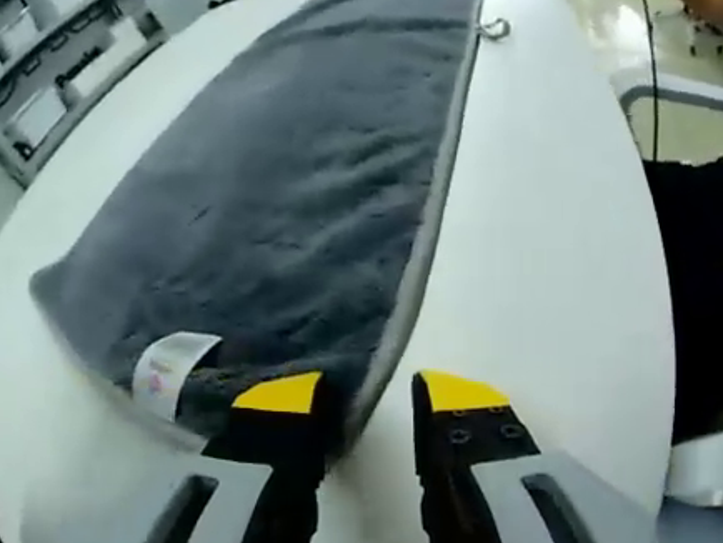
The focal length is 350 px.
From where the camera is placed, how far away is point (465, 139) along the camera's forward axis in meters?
0.19

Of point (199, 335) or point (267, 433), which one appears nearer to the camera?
point (267, 433)

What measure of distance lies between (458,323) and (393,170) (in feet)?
0.30

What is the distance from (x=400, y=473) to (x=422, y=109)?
0.656ft

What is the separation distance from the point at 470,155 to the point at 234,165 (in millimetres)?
164

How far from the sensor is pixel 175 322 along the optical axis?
17.3 cm

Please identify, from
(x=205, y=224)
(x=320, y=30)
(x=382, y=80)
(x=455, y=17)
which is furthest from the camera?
(x=320, y=30)

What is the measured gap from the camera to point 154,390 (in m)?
0.13

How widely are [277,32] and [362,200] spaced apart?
397 mm

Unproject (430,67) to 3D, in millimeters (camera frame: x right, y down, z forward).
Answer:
(53, -152, 231)

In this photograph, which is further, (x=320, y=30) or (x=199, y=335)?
(x=320, y=30)

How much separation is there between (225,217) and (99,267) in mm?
128

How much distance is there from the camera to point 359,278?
0.504 feet

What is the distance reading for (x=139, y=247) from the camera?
0.22 m

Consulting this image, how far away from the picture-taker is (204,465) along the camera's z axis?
0.229ft

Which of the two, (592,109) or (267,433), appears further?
(592,109)

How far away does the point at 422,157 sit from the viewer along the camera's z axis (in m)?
0.18

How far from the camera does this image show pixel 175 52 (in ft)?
2.25

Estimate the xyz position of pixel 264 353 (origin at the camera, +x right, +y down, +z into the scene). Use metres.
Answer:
(-0.042, 0.037, 0.148)

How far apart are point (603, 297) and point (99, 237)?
0.36m

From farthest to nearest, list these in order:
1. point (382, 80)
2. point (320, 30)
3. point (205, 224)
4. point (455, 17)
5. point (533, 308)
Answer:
point (320, 30) → point (455, 17) → point (382, 80) → point (205, 224) → point (533, 308)

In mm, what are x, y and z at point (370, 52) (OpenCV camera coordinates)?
(8, -196, 274)

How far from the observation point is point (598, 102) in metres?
0.17
